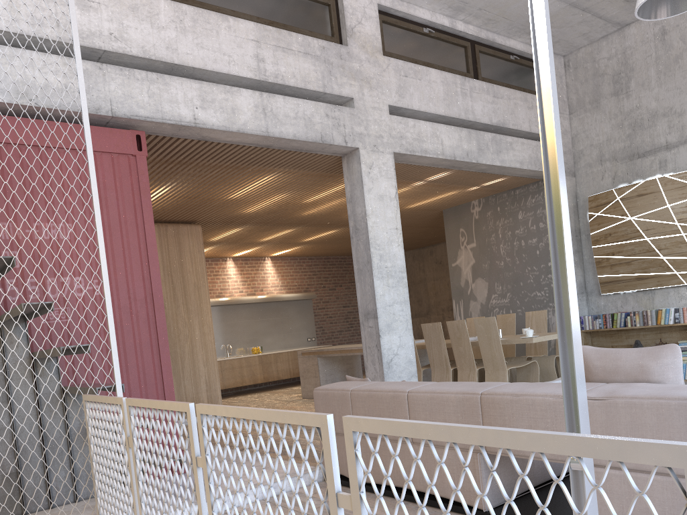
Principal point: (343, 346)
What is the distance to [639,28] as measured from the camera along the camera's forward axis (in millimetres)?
8346

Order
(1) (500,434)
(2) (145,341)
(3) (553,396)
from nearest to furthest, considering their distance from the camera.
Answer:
(1) (500,434) < (3) (553,396) < (2) (145,341)

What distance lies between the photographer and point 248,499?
2.11 meters

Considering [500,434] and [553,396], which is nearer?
[500,434]

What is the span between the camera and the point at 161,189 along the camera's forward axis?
7.51m

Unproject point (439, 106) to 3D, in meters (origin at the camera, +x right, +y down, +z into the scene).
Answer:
(1.22, -3.05, 7.48)

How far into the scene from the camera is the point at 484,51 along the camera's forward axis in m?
8.21

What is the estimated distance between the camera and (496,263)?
10319 mm

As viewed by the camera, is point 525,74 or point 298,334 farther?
point 298,334

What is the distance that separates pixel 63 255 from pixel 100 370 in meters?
0.99

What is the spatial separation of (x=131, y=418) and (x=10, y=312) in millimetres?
1613

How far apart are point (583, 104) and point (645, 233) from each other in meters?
2.37

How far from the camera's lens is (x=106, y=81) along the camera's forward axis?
498cm

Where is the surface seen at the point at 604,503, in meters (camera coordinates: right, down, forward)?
(1.29, 0.78, 2.91)

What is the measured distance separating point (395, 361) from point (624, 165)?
16.2ft

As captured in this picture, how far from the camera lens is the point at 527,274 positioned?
9843 mm

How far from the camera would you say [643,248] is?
27.5 feet

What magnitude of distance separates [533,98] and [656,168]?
203cm

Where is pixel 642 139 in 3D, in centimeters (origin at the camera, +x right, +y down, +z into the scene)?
(431, -297, 848)

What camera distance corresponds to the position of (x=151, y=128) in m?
5.37

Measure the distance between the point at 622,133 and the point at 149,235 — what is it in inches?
281

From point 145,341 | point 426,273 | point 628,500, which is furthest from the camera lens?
point 426,273

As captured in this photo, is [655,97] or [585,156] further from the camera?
[585,156]
